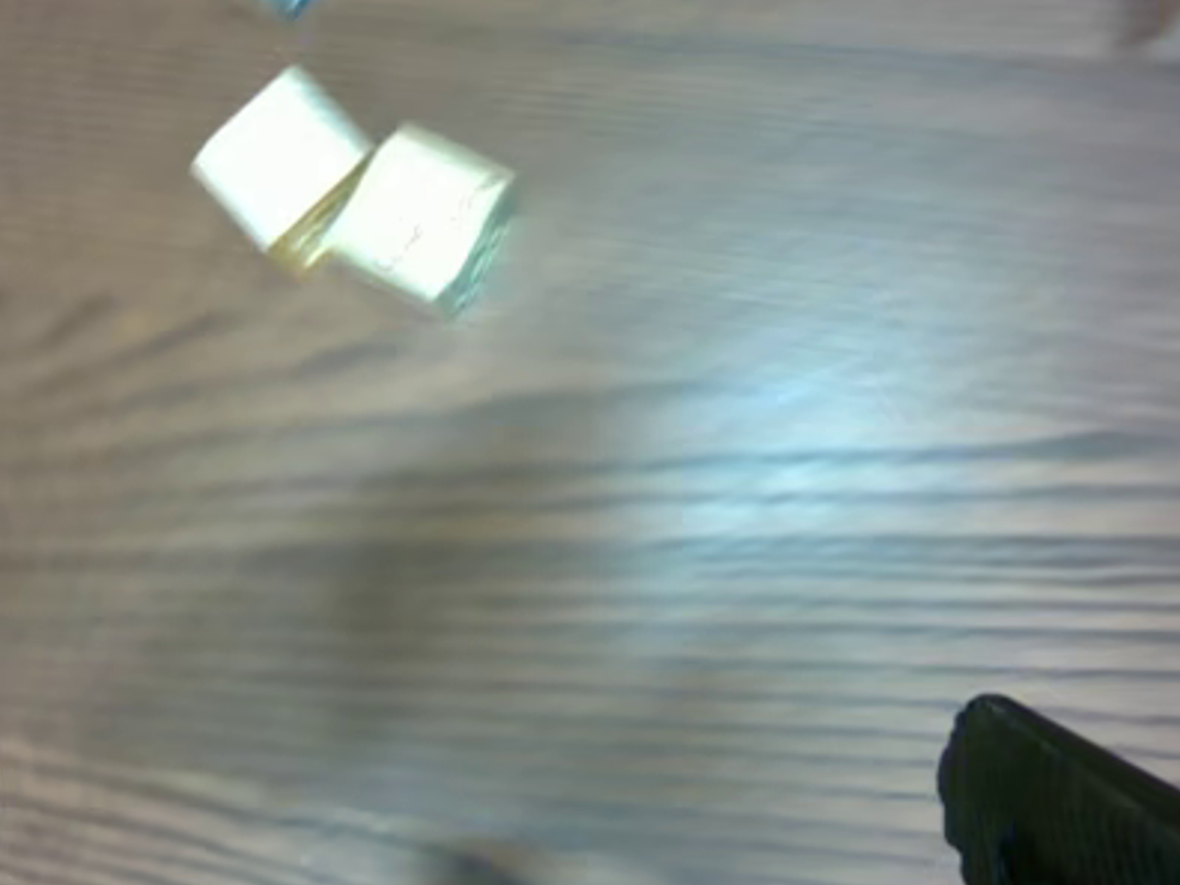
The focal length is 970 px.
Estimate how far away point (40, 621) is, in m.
0.252
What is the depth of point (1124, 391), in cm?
22.8
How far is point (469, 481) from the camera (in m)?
0.244
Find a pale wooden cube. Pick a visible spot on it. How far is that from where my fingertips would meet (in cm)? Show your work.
Where the fingertips would meet: pixel (481, 741), depth ≈ 9.5 cm
Pale wooden cube: pixel (284, 156), depth ≈ 22.7 cm
Forward = object depth − fingertip depth = 22.7 − 9.5 = 13.2 cm
Right of the fingertips ≈ -4.7 cm
Down from the fingertips ≈ -8.9 cm
Distance = √(forward² + right² + down²) = √(13.2² + (-4.7)² + (-8.9)²) = 16.6 cm
